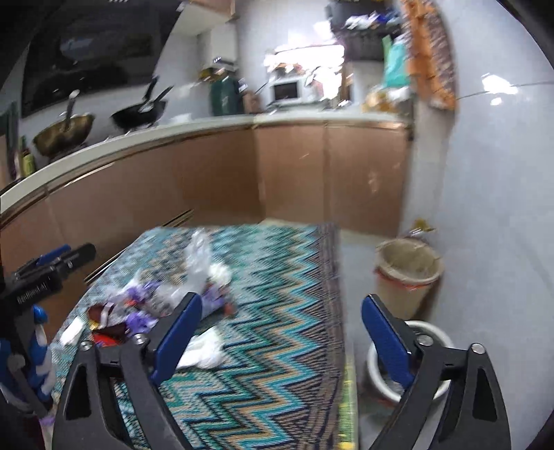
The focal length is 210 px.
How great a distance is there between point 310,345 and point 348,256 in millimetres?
1013

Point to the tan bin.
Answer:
(409, 273)

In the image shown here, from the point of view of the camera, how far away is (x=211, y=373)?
23.4 centimetres

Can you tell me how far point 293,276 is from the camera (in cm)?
40.3

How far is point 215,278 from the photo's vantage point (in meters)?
0.390

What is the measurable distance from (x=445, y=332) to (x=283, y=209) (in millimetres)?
1179

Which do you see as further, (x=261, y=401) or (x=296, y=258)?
(x=296, y=258)

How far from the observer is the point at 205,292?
1.079ft

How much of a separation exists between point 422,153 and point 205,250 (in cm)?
93.9

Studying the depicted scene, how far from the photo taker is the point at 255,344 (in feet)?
0.912

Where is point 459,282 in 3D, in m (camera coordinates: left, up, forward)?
(-0.531, -0.139, 0.463)

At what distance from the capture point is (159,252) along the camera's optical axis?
0.504 m

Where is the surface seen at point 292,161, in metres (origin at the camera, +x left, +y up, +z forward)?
(-0.060, 0.444, 1.227)

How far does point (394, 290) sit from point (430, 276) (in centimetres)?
14.7

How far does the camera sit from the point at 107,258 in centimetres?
54.5

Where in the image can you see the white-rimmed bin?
(429, 332)

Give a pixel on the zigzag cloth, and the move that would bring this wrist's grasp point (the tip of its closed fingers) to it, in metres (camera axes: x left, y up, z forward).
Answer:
[277, 332], offset (0.008, -0.107, 0.164)

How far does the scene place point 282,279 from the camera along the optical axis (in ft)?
1.304

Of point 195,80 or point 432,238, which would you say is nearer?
point 432,238

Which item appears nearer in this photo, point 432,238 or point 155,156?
point 155,156
